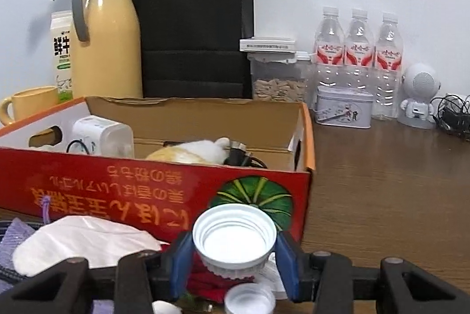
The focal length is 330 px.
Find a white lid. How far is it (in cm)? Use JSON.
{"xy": [233, 242], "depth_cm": 14.4}
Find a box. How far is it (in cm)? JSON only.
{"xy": [145, 191], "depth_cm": 23.5}
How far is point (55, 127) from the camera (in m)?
0.39
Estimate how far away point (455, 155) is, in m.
0.45
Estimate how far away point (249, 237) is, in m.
0.15
